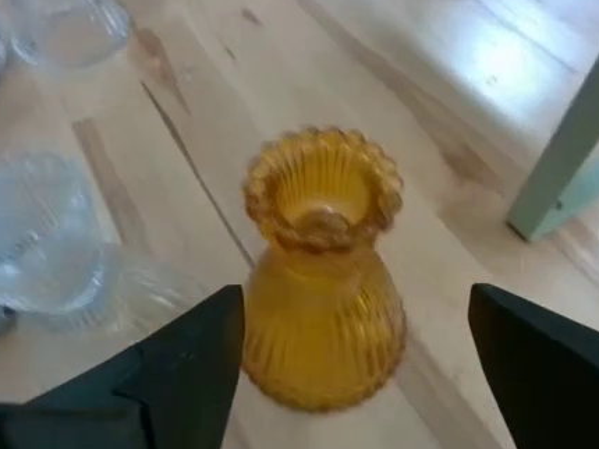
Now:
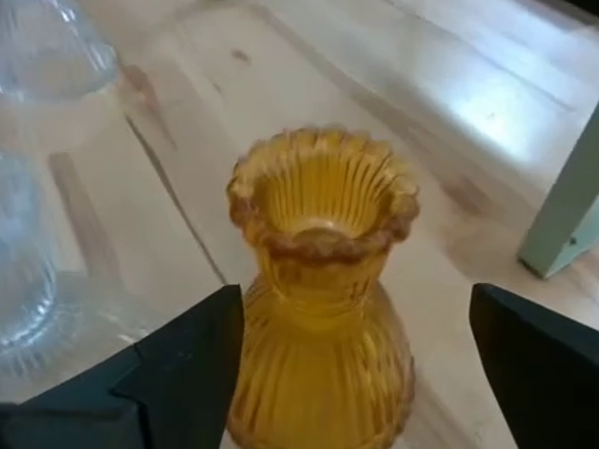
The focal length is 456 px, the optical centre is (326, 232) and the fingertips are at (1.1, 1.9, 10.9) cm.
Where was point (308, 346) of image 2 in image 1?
[311, 308]
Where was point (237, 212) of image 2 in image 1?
[251, 207]
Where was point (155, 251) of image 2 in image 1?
[177, 218]
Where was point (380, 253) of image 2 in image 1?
[368, 241]
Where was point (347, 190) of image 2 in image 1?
[343, 182]
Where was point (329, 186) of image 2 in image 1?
[328, 178]
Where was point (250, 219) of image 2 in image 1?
[263, 216]
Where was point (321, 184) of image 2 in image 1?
[321, 177]
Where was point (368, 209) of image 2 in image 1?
[361, 199]
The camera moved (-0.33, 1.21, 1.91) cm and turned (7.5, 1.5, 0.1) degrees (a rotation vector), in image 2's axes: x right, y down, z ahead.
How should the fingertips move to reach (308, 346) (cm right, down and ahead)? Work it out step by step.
Match in image 1: (311, 308)
Lens distortion: small
Corrected for the turn = (311, 308) rotated by (-7.5, -1.5, -0.1) degrees = (299, 371)
Shift in y = 371 − 346 = 25 px
Pixels from centre = 371 − 232 = 139 px
Depth = (focal length × move down − pixels from centre × move ahead) / shift = (456 × 1.21 − 139 × 1.91) / 25 = (551.76 − 265.49) / 25 = 286.27 / 25 = 11.5 cm
Right of the camera = (x − centre x) × depth / focal length = (308 − 326) × 11.5 / 456 = -0.5 cm
Down from the camera = (y − centre y) × depth / focal length = (346 − 232) × 11.5 / 456 = 2.9 cm
From the fingertips = (right, down, depth) − fingertips = (-0.5, 2.9, 11.5) − (1.1, 1.9, 10.9) = (-1.6, 1.0, 0.6) cm
Between the fingers? maybe
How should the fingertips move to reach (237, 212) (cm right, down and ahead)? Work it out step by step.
Match in image 1: (251, 207)
Lens distortion: small
Corrected for the turn = (251, 207) rotated by (-7.5, -1.5, -0.1) degrees = (239, 267)
Shift in y = 267 − 212 = 55 px
Pixels from centre = 267 − 232 = 35 px
Depth = (focal length × move down − pixels from centre × move ahead) / shift = (456 × 1.21 − 35 × 1.91) / 55 = (551.76 − 66.85) / 55 = 484.91 / 55 = 8.8 cm
Right of the camera = (x − centre x) × depth / focal length = (237 − 326) × 8.8 / 456 = -1.7 cm
Down from the camera = (y − centre y) × depth / focal length = (212 − 232) × 8.8 / 456 = -0.4 cm
From the fingertips = (right, down, depth) − fingertips = (-1.7, -0.4, 8.8) − (1.1, 1.9, 10.9) = (-2.8, -2.3, -2.1) cm
Between the fingers? no
